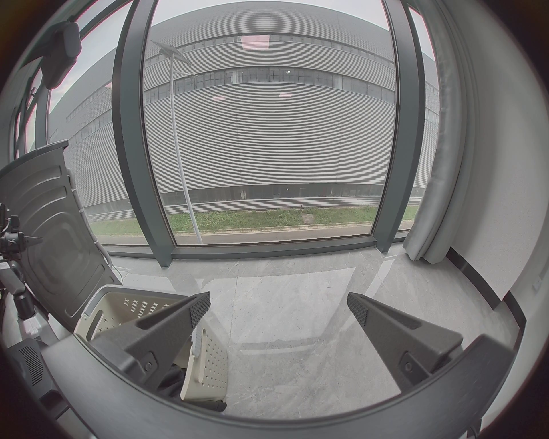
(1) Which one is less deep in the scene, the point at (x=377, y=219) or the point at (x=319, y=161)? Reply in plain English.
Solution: Looking at the point at (x=377, y=219) and the point at (x=319, y=161), what sits nearer the lens is the point at (x=319, y=161).
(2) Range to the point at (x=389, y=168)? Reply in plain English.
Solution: As far as I can tell, the point at (x=389, y=168) is 78.0 cm from the camera.
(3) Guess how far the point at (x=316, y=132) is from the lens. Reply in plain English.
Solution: In camera coordinates, the point at (x=316, y=132) has a depth of 67.9 cm.
